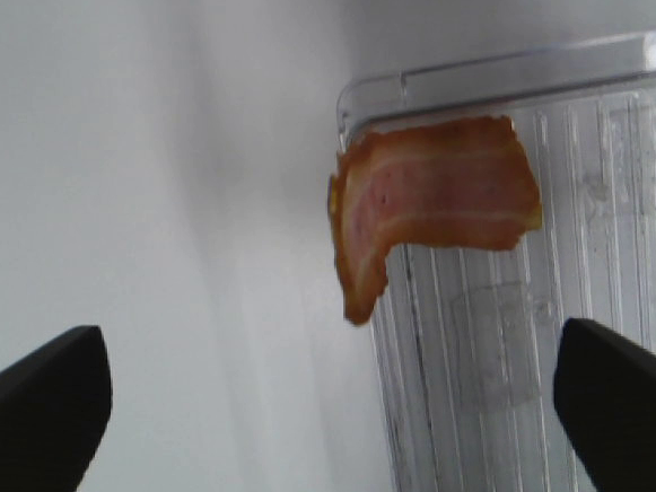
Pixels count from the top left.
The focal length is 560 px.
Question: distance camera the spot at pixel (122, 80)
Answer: The spot at pixel (122, 80) sits about 21.4 centimeters away.

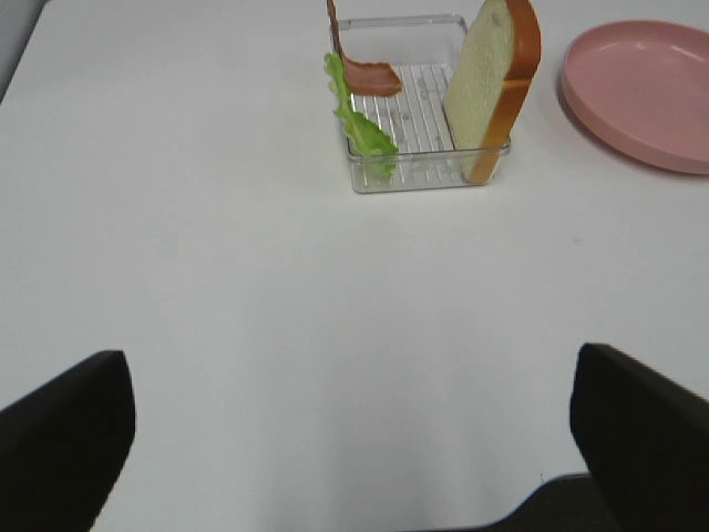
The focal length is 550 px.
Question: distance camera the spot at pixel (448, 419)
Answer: The spot at pixel (448, 419) sits about 35.8 centimeters away.

